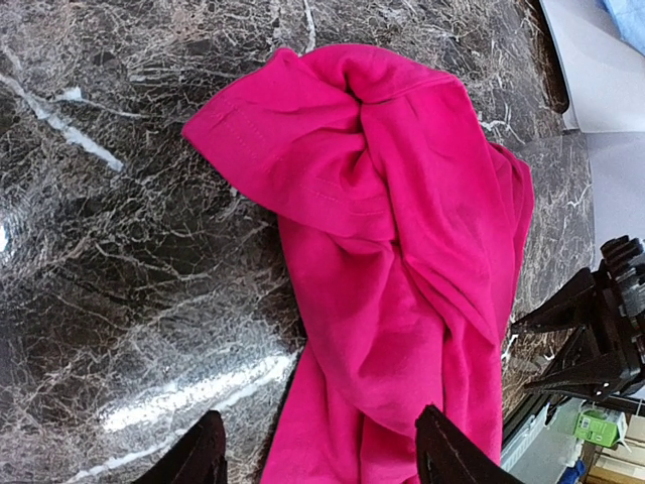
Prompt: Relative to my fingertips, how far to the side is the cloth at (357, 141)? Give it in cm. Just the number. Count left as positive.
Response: -1.8

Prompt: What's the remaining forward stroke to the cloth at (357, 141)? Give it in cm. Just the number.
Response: 10.5

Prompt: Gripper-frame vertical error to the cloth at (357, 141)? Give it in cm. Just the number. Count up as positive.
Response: 6.6

